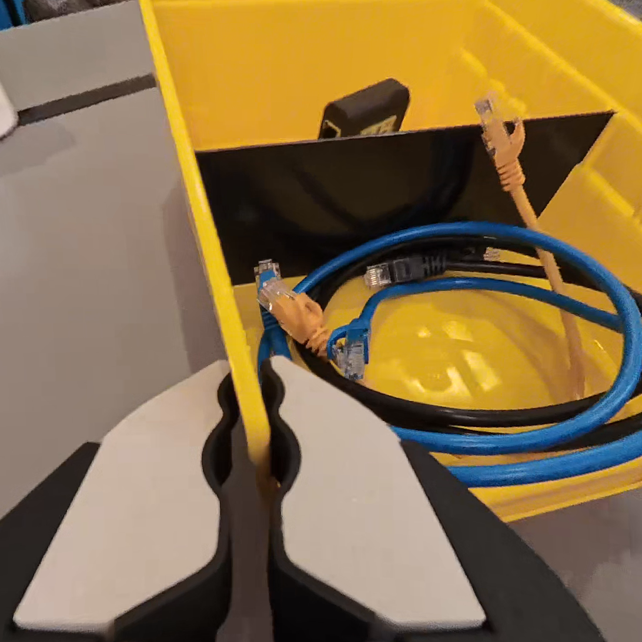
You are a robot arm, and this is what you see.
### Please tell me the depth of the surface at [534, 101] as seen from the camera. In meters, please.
Roughly 0.302 meters.

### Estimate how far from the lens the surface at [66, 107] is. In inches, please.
I'd say 15.4 inches.

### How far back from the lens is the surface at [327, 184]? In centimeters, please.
22.4 centimeters or so.

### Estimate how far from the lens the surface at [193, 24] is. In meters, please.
That's 0.281 meters.

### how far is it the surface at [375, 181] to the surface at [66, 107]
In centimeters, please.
Around 29.9 centimeters, point to point.

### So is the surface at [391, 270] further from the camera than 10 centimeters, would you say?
yes

